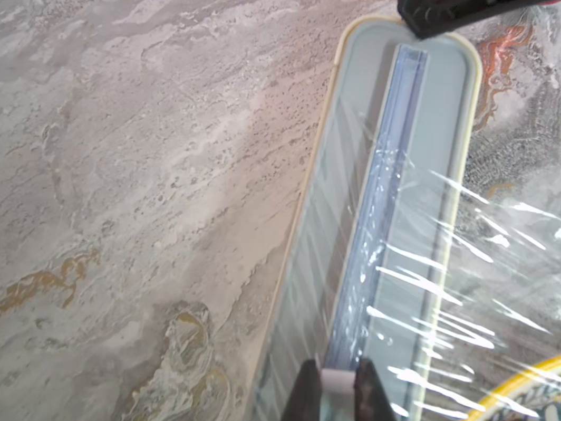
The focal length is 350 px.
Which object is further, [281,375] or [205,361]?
[205,361]

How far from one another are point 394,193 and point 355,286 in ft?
0.098

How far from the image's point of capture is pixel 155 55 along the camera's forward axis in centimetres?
20.1

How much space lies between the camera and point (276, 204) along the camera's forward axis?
180mm

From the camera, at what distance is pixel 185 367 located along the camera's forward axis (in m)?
0.177

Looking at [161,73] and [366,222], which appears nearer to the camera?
[366,222]

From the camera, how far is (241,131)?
0.188 m

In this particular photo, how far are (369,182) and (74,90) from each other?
174mm

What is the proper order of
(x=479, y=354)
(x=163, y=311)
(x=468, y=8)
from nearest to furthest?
(x=468, y=8), (x=479, y=354), (x=163, y=311)

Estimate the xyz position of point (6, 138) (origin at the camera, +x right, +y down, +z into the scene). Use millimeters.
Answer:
(-138, -37, 206)

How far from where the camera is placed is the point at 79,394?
0.182 metres

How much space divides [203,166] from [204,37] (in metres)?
0.070

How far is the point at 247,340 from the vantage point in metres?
0.174

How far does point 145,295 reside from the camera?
184 millimetres

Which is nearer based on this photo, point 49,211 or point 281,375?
point 281,375

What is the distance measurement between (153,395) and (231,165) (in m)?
0.103

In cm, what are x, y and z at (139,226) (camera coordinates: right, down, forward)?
(-6.6, 0.6, 18.9)

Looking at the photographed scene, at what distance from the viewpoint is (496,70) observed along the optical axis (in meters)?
0.172

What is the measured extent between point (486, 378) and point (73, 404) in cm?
18.4

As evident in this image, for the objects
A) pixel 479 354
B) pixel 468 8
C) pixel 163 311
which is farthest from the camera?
pixel 163 311

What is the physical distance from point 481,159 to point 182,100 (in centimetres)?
16.0

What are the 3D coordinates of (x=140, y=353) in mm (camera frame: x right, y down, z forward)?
(-61, 59, 181)

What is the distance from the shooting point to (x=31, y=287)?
0.193 meters
